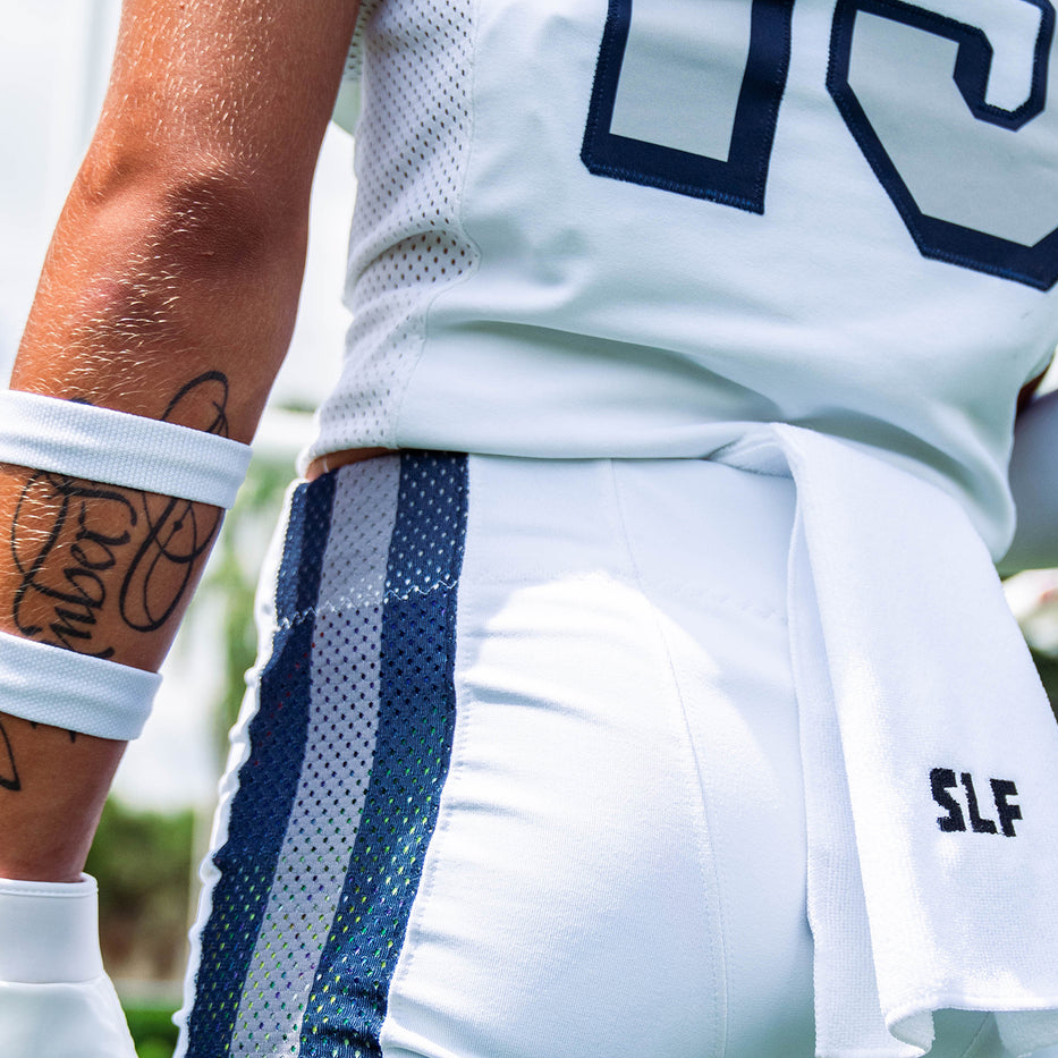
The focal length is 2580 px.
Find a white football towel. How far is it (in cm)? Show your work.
Position in the image: (932, 777)
Edge pixels: (832, 439), (1018, 1054)
Size in the image = √((1018 − 832)² + (1054 − 439)²) = 643 px
Actual size ≈ 26.6 cm
Depth = focal length × actual size ÷ size in the image = 2580 × 26.6 ÷ 643 = 106.7 cm
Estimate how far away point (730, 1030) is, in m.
1.004
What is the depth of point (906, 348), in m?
1.128
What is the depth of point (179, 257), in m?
1.035
